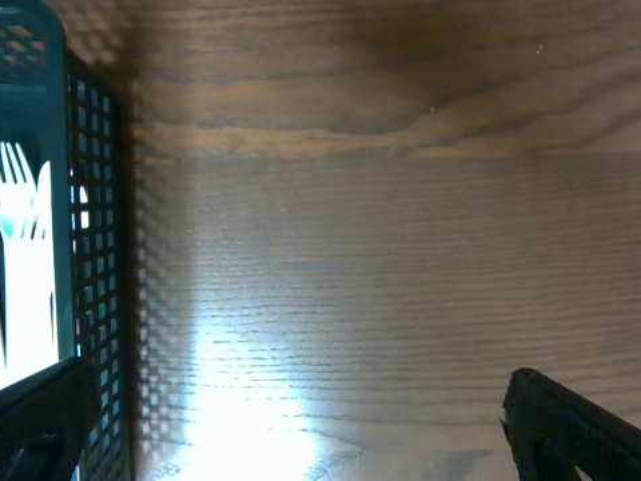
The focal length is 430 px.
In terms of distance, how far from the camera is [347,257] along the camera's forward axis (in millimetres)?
261

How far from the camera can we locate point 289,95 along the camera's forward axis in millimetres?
251

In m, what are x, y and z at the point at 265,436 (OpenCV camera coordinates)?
(-0.035, 0.123, 0.271)

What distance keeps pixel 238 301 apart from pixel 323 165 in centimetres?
9.7

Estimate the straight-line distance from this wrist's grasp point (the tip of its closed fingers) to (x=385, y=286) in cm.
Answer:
17.3

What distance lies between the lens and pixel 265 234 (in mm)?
259

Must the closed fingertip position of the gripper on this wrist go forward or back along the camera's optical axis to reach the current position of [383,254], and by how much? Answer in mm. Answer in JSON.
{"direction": "forward", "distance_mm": 166}

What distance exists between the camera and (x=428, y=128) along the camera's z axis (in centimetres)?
25.4

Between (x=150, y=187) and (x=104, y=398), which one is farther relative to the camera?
(x=150, y=187)

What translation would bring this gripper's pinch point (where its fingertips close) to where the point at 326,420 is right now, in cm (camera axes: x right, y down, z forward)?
(0.9, 7.7, 17.5)

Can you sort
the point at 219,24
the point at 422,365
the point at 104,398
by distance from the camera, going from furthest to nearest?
the point at 422,365 → the point at 219,24 → the point at 104,398

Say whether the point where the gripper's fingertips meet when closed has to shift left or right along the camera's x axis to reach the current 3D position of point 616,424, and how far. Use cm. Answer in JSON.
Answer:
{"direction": "right", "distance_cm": 5.2}

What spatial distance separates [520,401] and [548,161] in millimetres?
204

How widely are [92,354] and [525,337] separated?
0.799 ft

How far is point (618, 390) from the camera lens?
0.27 m

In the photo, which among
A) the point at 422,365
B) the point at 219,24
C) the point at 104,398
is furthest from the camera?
the point at 422,365

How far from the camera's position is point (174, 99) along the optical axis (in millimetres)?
250

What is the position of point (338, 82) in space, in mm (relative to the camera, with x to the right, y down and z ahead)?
(10, -91, 251)

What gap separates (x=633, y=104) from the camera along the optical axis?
25.4cm

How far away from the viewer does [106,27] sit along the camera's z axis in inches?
9.67

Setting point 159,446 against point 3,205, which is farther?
point 159,446

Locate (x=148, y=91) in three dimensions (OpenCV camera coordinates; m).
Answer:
(-0.101, -0.088, 0.250)

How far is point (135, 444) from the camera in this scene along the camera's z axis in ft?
0.88

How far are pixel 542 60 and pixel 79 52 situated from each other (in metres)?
0.27

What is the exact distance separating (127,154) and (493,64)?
21.9cm

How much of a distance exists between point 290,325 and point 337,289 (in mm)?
36

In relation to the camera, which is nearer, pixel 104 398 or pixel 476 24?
pixel 104 398
